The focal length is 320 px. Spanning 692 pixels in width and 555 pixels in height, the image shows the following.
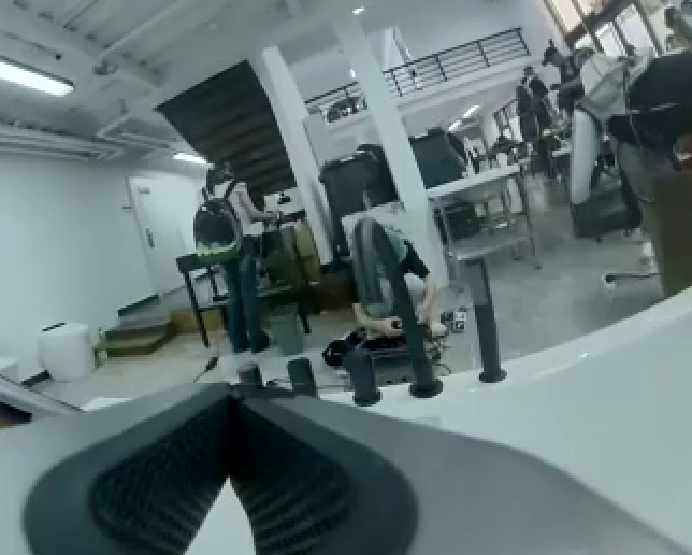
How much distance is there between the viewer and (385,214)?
7.333 ft

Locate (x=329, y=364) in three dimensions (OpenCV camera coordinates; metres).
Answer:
(-0.077, 0.485, 1.861)

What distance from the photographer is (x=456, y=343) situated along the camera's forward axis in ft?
6.020

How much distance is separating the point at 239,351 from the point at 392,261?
2223mm

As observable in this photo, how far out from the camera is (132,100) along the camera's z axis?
8.722ft

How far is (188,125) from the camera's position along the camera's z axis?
3.308 m

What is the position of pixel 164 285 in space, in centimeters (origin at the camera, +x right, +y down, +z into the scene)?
(-264.8, 18.6, 433.9)

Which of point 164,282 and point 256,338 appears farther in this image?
point 164,282

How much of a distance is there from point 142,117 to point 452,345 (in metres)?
3.681

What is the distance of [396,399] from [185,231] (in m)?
5.305

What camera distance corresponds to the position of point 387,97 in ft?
8.128

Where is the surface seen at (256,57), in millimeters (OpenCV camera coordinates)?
(-742, -2131, 2628)

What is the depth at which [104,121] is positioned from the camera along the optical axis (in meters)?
2.724

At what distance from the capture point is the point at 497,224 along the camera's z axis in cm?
296.6

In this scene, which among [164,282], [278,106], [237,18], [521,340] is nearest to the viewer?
[521,340]

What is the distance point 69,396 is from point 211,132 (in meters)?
3.290

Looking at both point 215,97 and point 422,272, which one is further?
point 215,97

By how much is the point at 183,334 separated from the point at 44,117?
9.331 ft

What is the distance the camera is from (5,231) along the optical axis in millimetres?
1947

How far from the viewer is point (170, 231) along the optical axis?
465.0 centimetres

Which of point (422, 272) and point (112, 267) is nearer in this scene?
point (422, 272)

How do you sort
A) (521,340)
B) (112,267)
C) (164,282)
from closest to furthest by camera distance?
(521,340), (112,267), (164,282)

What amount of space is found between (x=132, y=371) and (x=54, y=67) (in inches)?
109.44
